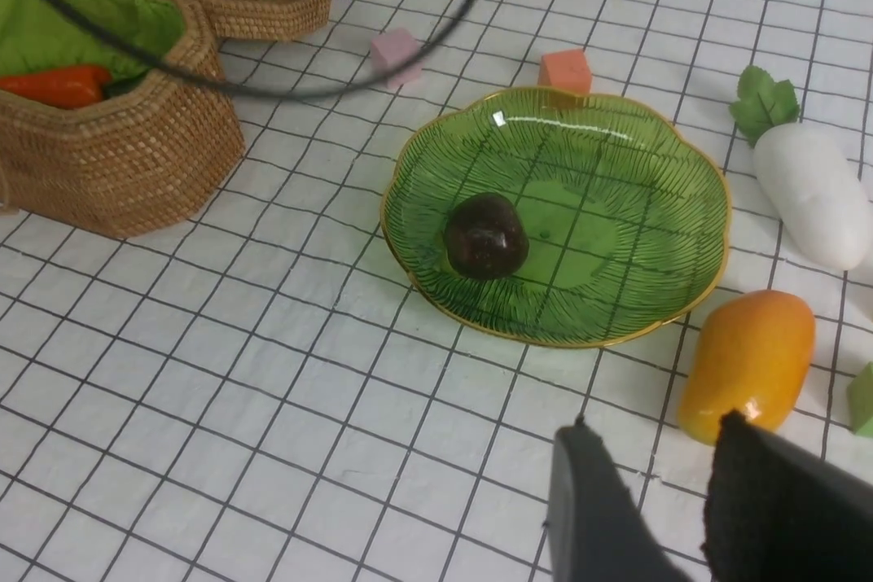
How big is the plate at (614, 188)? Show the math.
True size ~ 24.9 cm
Edges: (382, 198), (727, 237)
Size in pixels = sqrt((727 - 382)**2 + (237 - 198)**2) = 347 px
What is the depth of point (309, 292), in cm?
56.8
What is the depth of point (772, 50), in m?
0.67
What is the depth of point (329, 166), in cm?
64.1
